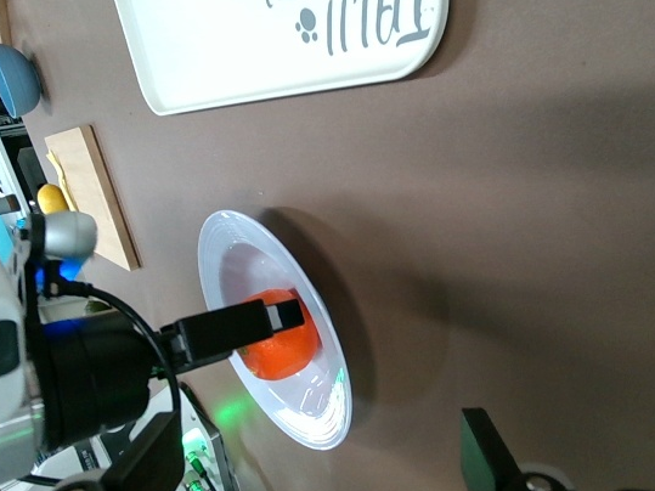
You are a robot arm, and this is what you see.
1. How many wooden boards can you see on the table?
Just one
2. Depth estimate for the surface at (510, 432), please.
26.9 centimeters
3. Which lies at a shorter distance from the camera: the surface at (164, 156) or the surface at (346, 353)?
the surface at (346, 353)
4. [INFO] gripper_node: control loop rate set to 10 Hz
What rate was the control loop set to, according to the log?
The control loop rate was set to 10 Hz.
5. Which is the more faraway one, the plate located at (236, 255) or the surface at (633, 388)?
the plate located at (236, 255)
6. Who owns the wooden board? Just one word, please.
Unknown
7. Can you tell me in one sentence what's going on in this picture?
A robot arm reaches over a brownish table where a round orange-red item sits in a white dish, with a white tray, a wooden board and a few other things around it.
